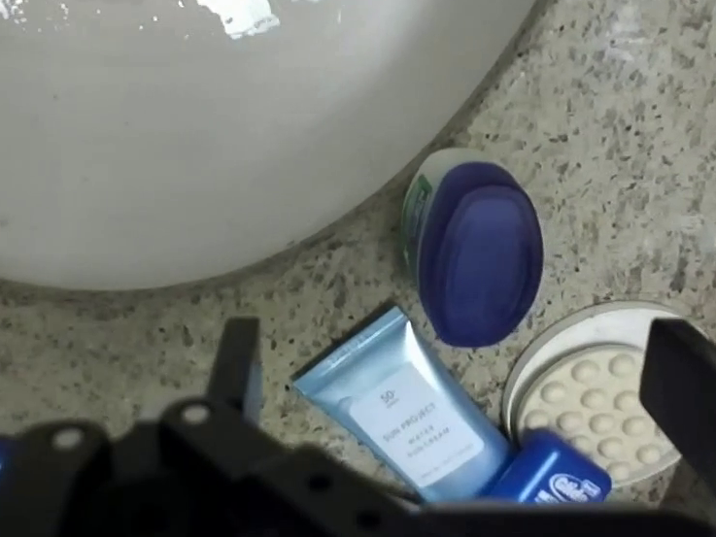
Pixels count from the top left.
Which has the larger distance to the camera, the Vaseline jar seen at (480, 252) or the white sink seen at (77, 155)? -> The white sink is further.
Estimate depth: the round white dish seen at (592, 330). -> About 27.5 cm.
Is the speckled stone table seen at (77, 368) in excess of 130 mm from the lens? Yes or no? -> yes
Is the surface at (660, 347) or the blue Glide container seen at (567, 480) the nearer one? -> That would be the surface at (660, 347).
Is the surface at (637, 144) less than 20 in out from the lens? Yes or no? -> yes
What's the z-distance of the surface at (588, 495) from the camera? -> Its depth is about 27.7 cm.
